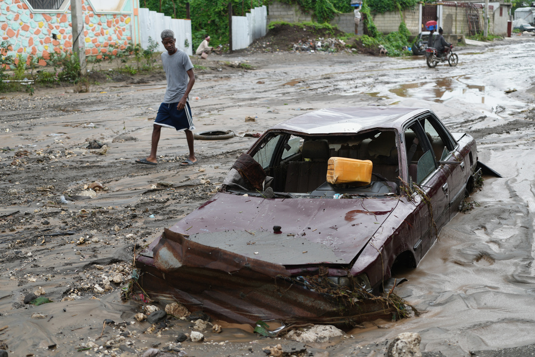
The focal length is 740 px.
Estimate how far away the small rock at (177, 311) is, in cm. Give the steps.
Endpoints: (165, 305), (189, 315)
Physical span ≈ 14.7 cm
Span in pixels = √((189 − 165)² + (315 − 305)²) = 26 px
Depth = focal length × physical span ÷ span in pixels = 740 × 14.7 ÷ 26 = 418.4 cm
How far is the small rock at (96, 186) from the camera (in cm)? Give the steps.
Endpoints: (89, 183), (102, 189)
Physical span ≈ 14.7 cm
Span in pixels = √((102 − 89)² + (189 − 183)²) = 14 px
Depth = focal length × physical span ÷ span in pixels = 740 × 14.7 ÷ 14 = 777.0 cm
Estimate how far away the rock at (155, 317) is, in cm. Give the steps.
Endpoints: (146, 320), (166, 313)
Physical span ≈ 12.1 cm
Span in pixels = √((166 − 146)² + (320 − 313)²) = 21 px
Depth = focal length × physical span ÷ span in pixels = 740 × 12.1 ÷ 21 = 426.4 cm
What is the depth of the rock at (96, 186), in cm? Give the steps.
Endpoints: (89, 183), (102, 189)
Physical span ≈ 14.6 cm
Span in pixels = √((102 − 89)² + (189 − 183)²) = 14 px
Depth = focal length × physical span ÷ span in pixels = 740 × 14.6 ÷ 14 = 771.7 cm
